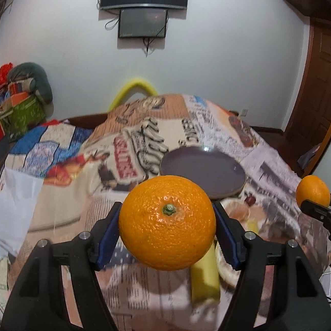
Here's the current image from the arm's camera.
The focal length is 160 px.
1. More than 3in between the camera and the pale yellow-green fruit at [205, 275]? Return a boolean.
True
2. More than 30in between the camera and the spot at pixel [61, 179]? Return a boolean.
False
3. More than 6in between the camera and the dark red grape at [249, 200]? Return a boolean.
True
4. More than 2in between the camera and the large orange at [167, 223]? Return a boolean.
True
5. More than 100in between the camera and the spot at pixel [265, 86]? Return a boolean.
False
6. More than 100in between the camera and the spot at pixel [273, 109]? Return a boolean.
False
